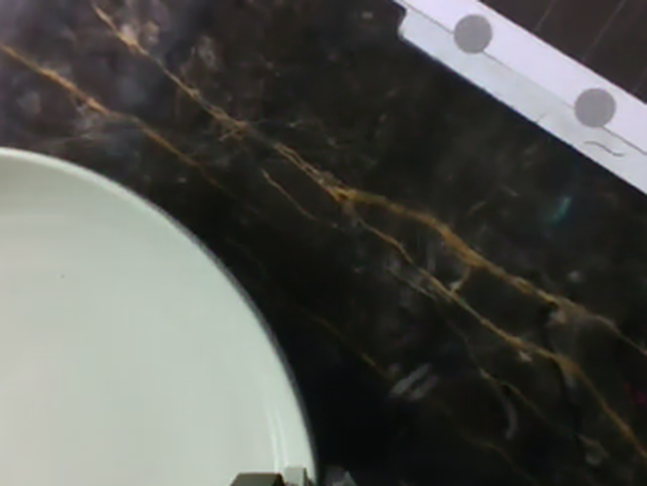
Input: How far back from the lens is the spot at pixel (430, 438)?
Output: approximately 272 mm
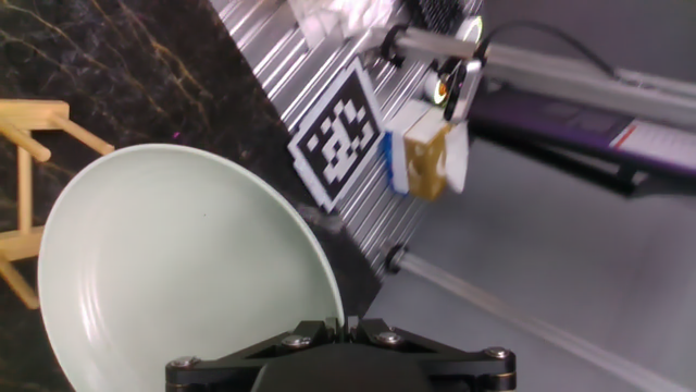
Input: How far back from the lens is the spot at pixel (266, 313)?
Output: approximately 207 mm
